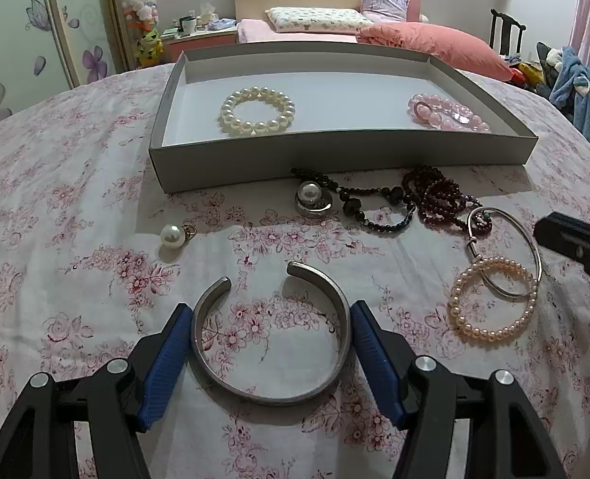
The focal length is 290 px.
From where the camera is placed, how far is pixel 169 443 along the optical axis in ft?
0.279

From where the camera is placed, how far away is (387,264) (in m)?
0.142

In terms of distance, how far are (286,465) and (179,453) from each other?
41 millimetres

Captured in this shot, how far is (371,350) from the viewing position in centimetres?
8.9

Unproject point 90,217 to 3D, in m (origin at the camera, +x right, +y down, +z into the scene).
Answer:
(-0.129, -0.014, 0.150)

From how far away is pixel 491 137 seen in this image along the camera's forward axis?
17.7 centimetres

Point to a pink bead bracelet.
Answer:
(449, 113)

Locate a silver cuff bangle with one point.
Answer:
(272,336)

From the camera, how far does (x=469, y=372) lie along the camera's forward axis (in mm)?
107

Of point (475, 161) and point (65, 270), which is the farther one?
point (475, 161)

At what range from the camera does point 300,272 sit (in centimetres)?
13.3

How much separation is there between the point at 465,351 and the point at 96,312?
0.588 feet

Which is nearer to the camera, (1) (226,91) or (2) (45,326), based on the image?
(2) (45,326)

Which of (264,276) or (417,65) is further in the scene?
(417,65)

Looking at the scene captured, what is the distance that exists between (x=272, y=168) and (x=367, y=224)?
0.063 metres

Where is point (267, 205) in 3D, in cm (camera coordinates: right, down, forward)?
(-1.5, -1.9, 16.2)

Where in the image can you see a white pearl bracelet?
(257, 111)

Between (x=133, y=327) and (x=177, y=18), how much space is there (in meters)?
2.231

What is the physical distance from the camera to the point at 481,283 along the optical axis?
0.450 feet

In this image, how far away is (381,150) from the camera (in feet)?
0.558

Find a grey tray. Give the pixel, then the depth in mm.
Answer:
[343, 153], 167 mm

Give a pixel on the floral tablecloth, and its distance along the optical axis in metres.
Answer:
[38,303], 0.111 metres
